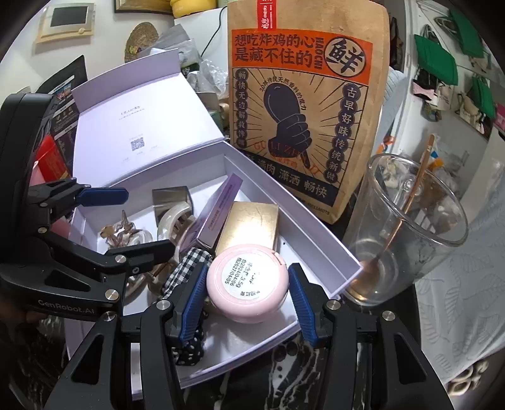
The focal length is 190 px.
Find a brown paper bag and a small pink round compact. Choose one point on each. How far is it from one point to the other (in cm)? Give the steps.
Brown paper bag: pixel (309, 64), depth ≈ 12.0 cm
Small pink round compact: pixel (248, 281), depth ≈ 10.4 cm
Gap in the image plane ≈ 17.0 cm
Depth gap = 12.0 − 10.4 = 1.6 cm
Straight-line distance = √(gap in the image plane² + depth gap²) = √(17.0² + 1.6²) = 17.1 cm
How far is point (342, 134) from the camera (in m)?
0.143
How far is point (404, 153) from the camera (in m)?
1.373
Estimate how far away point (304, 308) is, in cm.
8.0
